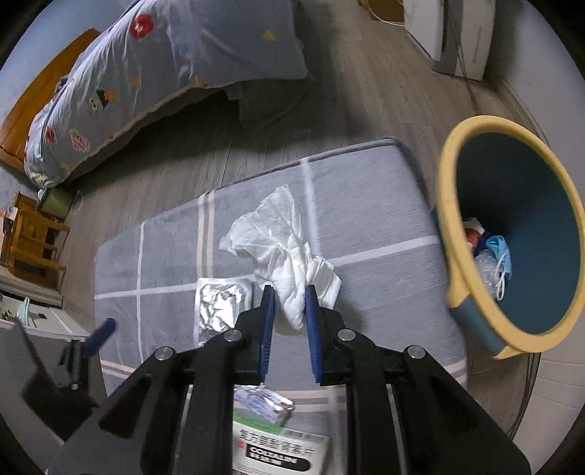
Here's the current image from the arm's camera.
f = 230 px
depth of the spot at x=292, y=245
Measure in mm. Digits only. 133
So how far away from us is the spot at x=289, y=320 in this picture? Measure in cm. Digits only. 12.2
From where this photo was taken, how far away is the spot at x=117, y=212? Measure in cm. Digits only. 71.0
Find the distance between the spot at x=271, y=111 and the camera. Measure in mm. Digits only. 563
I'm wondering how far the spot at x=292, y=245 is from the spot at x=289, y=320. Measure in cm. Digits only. 4.4
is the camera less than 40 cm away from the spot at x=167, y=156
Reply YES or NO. NO
